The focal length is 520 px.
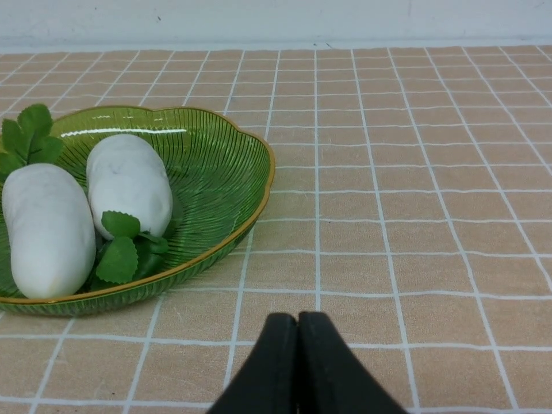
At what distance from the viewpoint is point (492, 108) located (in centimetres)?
53.1

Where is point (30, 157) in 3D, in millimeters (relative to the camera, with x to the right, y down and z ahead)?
(-187, -38, 401)

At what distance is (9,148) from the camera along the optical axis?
398 millimetres

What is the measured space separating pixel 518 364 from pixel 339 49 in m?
0.529

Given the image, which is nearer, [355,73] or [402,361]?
[402,361]

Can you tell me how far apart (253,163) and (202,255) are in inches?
4.99

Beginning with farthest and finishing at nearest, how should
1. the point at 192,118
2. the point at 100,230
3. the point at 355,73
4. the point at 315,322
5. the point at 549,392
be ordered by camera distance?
the point at 355,73 → the point at 192,118 → the point at 100,230 → the point at 549,392 → the point at 315,322

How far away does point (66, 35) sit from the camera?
75.3cm

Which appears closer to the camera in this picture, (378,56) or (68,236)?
(68,236)

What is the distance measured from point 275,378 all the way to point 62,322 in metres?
0.255

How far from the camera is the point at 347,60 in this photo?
2.194 feet

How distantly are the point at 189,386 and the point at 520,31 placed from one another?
2.201 feet

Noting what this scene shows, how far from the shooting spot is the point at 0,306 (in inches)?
11.04

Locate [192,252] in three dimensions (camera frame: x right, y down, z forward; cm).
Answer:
(-5.7, 3.1, 35.3)

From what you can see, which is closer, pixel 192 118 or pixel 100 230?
pixel 100 230

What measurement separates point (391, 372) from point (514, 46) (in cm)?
56.8

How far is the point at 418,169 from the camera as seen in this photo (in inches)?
17.16

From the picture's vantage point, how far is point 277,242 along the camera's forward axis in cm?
36.0

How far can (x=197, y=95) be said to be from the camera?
593 millimetres

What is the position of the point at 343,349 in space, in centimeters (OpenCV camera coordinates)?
(1.2, 2.6, 9.6)

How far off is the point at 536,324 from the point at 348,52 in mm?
489

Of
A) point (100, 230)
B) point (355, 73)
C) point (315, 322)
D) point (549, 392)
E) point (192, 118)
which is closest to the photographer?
point (315, 322)

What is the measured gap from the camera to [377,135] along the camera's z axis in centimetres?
49.0
